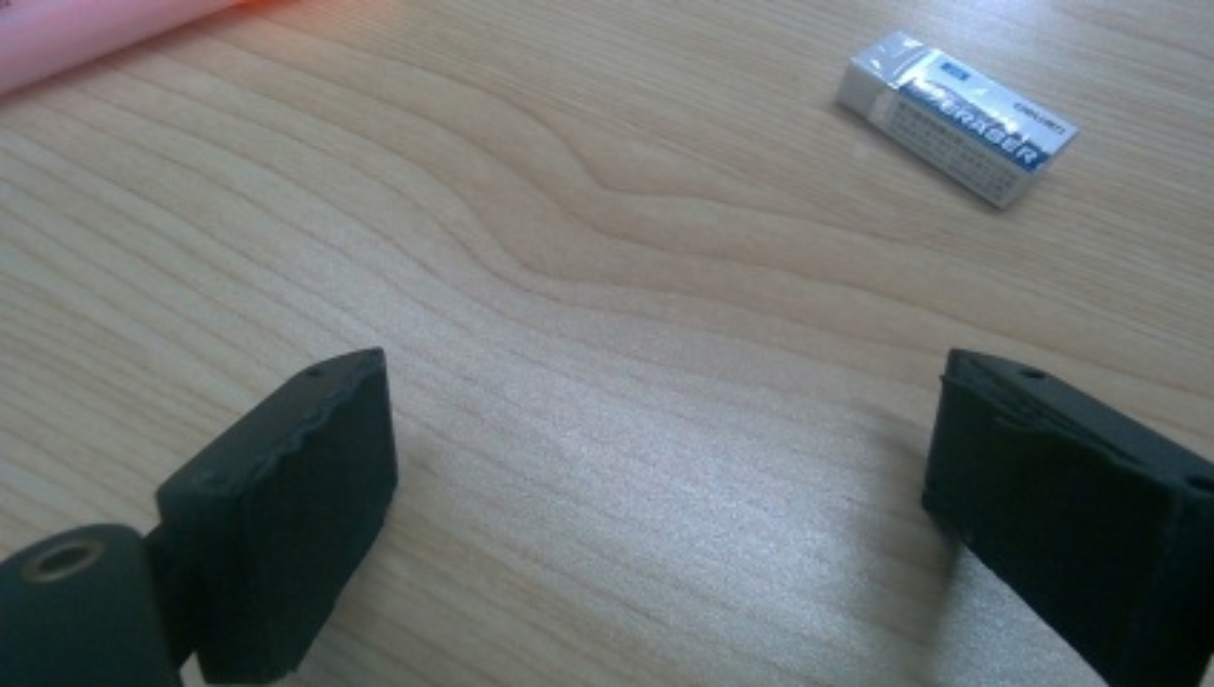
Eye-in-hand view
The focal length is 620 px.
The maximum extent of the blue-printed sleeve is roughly 43 mm.
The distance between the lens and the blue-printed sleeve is 122 mm.
